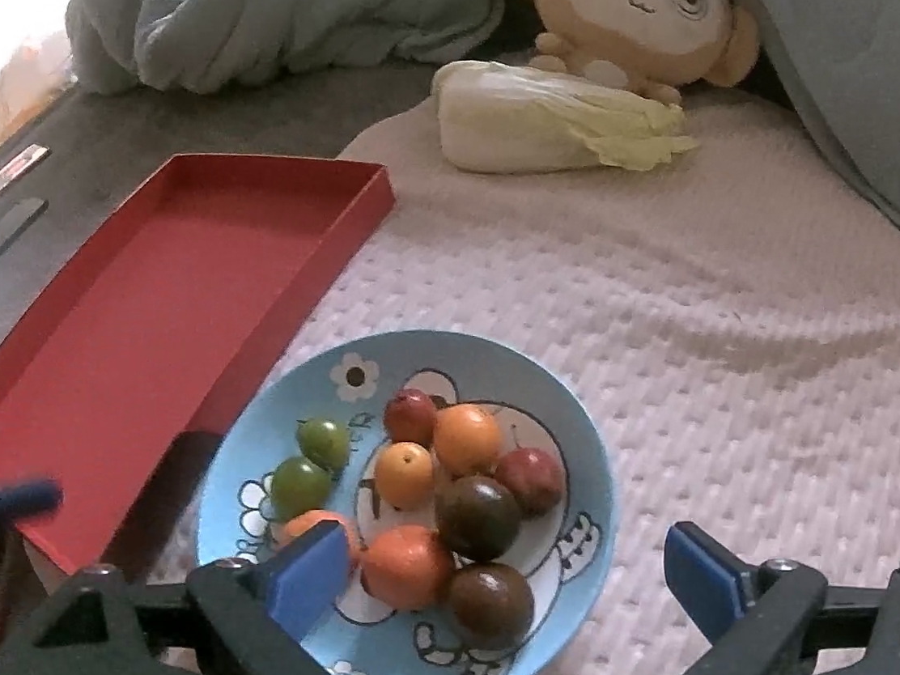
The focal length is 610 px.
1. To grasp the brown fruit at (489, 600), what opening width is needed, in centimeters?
3
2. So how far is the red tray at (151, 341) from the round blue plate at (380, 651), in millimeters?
271
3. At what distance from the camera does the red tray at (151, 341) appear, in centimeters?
37
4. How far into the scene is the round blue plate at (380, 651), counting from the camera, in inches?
10
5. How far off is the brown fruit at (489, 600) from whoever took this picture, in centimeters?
23
